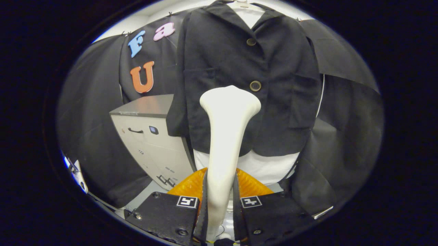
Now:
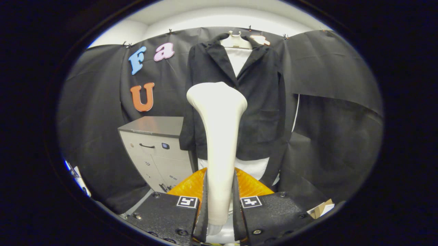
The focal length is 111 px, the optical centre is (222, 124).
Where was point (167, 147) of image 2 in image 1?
[156, 132]
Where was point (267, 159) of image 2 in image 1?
[296, 154]
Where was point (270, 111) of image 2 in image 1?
[309, 78]
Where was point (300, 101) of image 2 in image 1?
[326, 83]
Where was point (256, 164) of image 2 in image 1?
[281, 161]
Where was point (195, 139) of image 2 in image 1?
[187, 119]
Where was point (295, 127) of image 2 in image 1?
[319, 113]
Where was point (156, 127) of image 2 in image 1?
[145, 107]
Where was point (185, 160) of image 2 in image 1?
[180, 149]
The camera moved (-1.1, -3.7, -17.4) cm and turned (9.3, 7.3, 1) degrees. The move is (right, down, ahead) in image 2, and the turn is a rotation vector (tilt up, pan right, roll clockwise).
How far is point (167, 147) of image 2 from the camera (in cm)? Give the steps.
Same point in image 1: (156, 132)
Lens distortion: too large to triangulate
Estimated depth ~ 47.3 cm
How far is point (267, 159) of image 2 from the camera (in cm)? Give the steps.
Same point in image 1: (296, 154)
Lens distortion: too large to triangulate
Estimated depth ~ 44.3 cm
